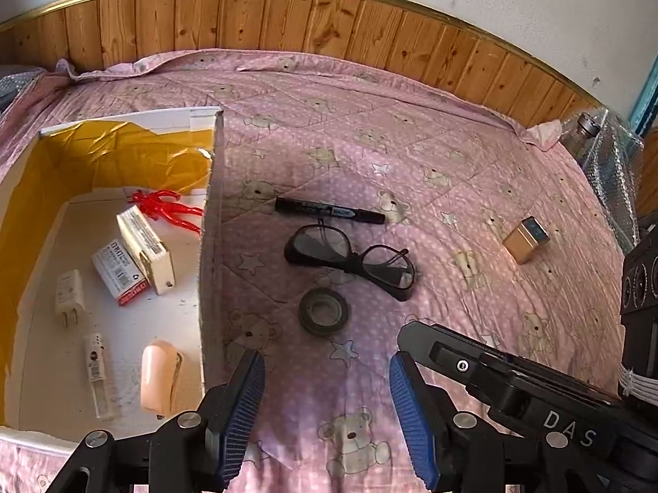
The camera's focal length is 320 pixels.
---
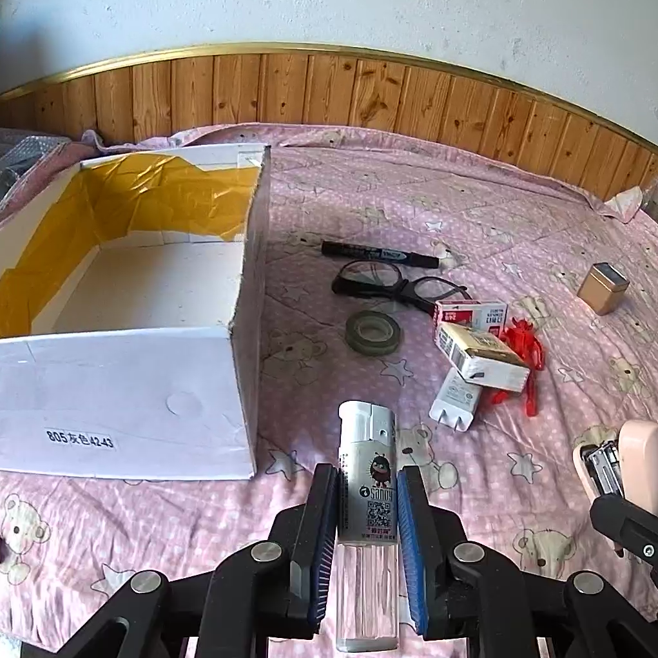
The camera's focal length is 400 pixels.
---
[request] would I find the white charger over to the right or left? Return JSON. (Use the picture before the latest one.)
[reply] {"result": "left"}
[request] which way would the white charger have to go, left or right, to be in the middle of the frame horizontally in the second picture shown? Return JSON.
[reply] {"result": "left"}
